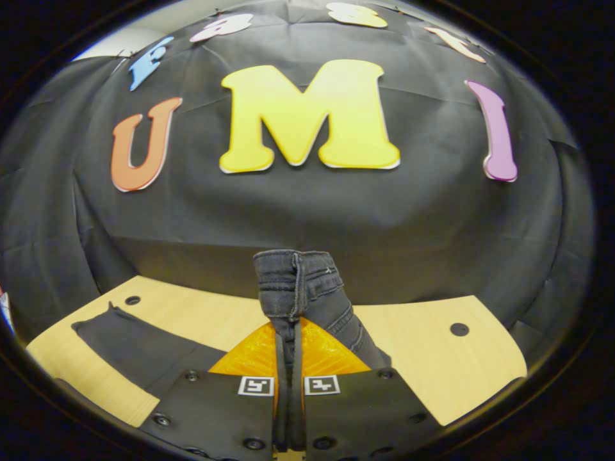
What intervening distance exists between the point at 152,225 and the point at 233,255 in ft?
1.020

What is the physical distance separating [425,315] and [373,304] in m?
0.173

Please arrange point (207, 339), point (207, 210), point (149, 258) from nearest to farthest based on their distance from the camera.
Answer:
1. point (207, 339)
2. point (207, 210)
3. point (149, 258)

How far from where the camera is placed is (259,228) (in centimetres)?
49.7

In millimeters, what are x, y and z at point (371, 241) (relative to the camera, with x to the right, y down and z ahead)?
(163, 29, 501)

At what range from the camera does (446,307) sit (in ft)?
1.503

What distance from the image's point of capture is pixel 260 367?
0.078 meters

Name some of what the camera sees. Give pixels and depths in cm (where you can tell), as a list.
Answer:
- wooden table (433, 358): 27.5 cm
- jeans (298, 288)

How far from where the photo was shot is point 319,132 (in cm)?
42.1

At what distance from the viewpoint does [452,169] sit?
1.360 ft

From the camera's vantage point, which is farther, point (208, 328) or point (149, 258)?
point (149, 258)

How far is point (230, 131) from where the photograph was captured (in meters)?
0.437

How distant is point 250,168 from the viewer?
1.466 ft

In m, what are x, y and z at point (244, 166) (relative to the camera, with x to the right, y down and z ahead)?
(-0.145, -0.173, 0.446)

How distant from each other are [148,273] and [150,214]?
0.284 m

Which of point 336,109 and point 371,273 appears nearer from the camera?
point 336,109

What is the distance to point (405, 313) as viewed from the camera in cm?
46.2

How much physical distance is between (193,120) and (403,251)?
713mm
